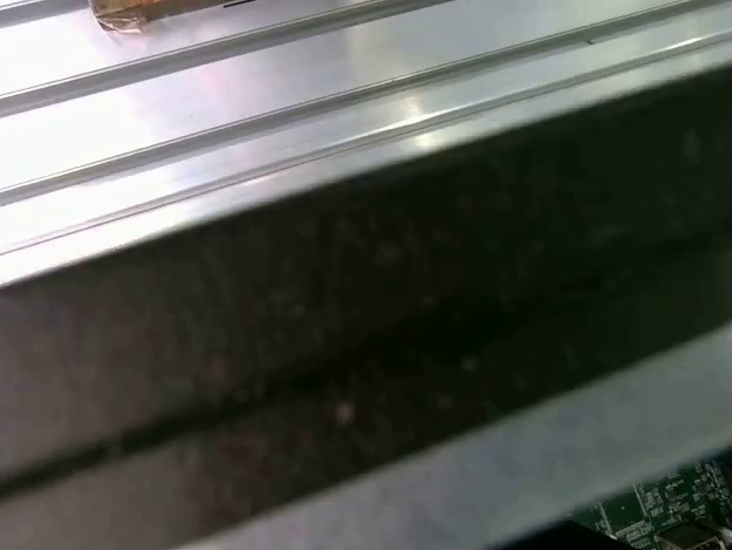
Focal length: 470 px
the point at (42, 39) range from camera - 200 millimeters
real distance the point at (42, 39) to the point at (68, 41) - 11 millimeters
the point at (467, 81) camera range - 216 millimeters
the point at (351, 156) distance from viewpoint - 205 millimeters
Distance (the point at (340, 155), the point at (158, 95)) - 83 millimeters
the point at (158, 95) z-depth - 202 millimeters
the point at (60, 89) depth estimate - 198 millimeters
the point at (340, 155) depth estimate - 205 millimeters
